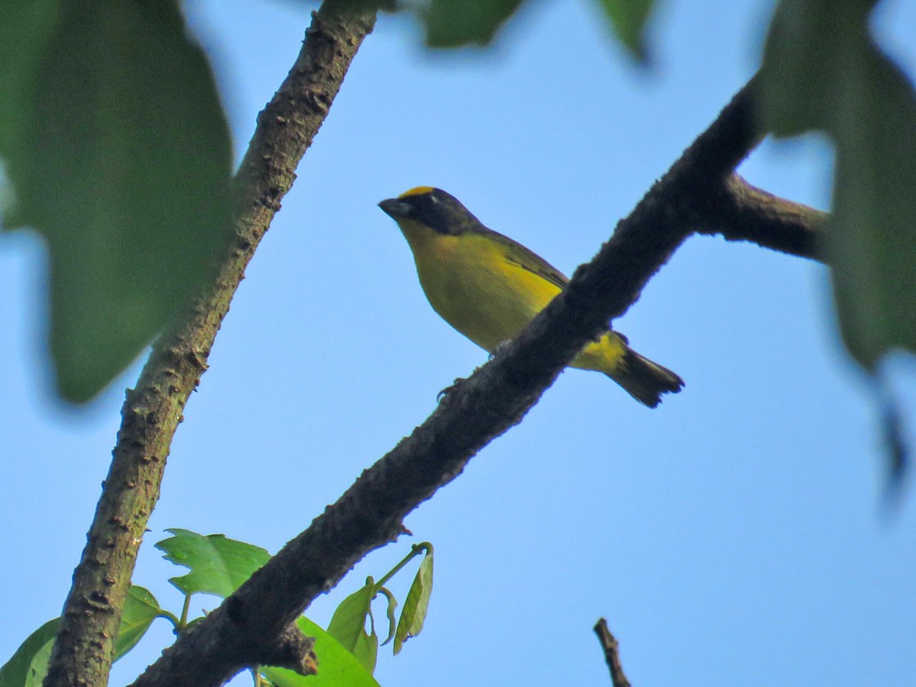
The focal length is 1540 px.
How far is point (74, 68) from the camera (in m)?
0.172
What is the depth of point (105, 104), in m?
0.172
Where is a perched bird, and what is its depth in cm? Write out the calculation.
Position in the image: (502, 288)
Endpoints: (381, 203), (675, 392)
Apparent span = sqrt((675 - 381)^2 + (392 - 203)^2) = 350 px
Actual span ≈ 10.0 cm
Distance = focal length * actual span / apparent span = 1540 * 10.0 / 350 = 44.0 cm
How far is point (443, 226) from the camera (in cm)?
46.5
